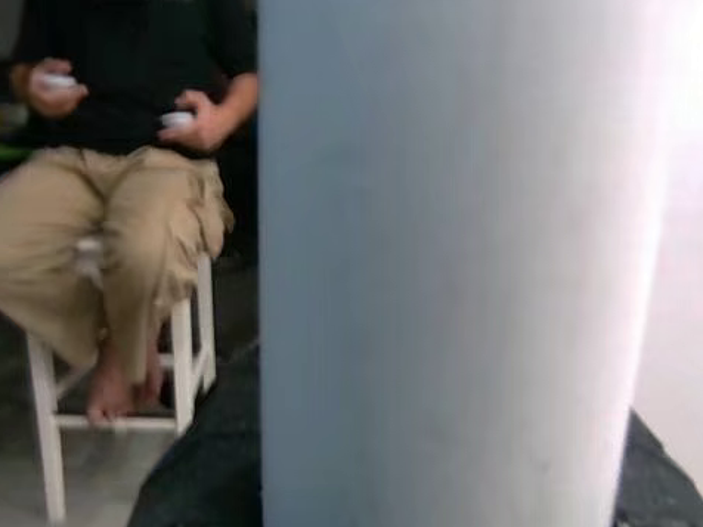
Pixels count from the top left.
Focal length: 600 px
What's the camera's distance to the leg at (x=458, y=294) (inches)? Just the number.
2.1
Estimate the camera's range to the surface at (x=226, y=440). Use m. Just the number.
0.068
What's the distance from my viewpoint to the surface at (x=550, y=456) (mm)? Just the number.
55
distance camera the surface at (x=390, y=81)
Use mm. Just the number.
52
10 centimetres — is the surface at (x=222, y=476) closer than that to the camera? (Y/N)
Y
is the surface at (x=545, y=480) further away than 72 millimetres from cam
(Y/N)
N
